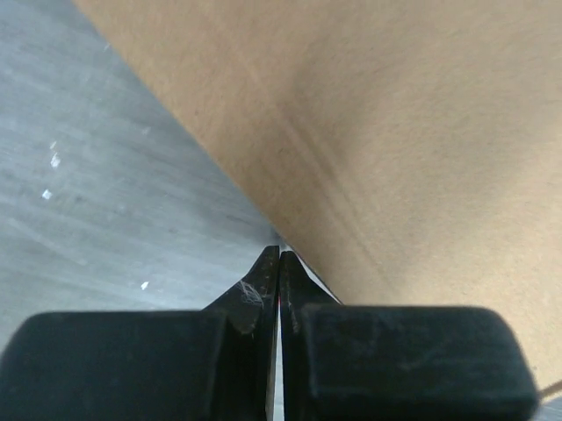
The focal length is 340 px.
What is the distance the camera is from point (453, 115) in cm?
13.3

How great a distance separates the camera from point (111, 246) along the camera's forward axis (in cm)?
14.7

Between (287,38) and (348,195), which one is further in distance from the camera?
(348,195)

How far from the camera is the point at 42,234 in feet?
0.464

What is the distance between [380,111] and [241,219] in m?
0.071

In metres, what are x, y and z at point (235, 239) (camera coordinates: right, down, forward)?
(-0.020, 0.012, 0.153)

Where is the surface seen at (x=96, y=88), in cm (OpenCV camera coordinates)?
(-6.4, -4.3, 11.8)

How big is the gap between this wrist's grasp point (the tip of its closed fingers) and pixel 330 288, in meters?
0.036

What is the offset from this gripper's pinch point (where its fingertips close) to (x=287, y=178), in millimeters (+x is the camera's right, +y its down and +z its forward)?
(5, -30, -11)

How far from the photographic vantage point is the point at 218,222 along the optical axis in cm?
14.8

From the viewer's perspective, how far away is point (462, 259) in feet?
0.543

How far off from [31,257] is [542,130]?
0.221 metres

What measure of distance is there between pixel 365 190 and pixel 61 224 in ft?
0.414

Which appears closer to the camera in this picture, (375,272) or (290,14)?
(290,14)

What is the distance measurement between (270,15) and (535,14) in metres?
0.094

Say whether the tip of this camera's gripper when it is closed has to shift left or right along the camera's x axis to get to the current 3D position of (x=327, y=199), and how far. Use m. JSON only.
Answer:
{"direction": "right", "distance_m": 0.021}

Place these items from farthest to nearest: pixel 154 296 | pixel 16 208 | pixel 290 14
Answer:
pixel 154 296
pixel 16 208
pixel 290 14

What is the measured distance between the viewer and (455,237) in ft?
0.523

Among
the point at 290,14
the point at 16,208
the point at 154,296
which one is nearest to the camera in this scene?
the point at 290,14

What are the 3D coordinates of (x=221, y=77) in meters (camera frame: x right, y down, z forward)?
(-0.021, -0.047, 0.120)

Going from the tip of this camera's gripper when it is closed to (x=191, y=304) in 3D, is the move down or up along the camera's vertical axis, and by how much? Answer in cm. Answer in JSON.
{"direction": "down", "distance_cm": 2.8}

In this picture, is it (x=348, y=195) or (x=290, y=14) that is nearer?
(x=290, y=14)

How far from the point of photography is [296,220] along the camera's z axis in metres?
0.147

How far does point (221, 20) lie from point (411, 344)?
0.374ft

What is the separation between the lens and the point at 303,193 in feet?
0.464

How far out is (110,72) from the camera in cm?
11.7

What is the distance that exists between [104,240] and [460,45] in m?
0.159
